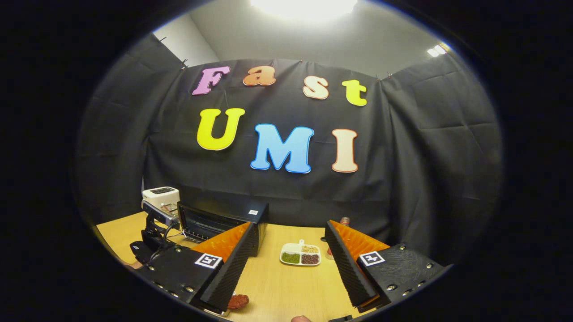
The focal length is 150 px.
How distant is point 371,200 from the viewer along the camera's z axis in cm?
75.5

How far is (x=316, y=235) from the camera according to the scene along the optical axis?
62.0cm

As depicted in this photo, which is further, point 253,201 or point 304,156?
point 304,156

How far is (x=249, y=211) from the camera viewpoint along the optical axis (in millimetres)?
485

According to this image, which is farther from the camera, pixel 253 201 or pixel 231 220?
pixel 253 201

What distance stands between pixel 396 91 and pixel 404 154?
1.884 ft

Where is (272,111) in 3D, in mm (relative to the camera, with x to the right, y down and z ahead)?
(-92, -351, 801)

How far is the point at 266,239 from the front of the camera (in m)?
0.558

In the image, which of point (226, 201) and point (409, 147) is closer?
point (226, 201)

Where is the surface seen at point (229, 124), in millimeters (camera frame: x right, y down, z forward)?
(-352, -271, 788)

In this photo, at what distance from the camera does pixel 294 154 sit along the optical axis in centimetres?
78.6

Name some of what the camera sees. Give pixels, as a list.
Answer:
- food (238,300)
- oven (223,223)

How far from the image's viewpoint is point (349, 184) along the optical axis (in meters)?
0.771

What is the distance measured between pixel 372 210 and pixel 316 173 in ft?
1.517

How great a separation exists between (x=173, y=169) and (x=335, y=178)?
1072mm

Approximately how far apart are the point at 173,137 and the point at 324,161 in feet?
3.405

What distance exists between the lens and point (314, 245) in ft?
1.720

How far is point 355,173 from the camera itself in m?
0.778
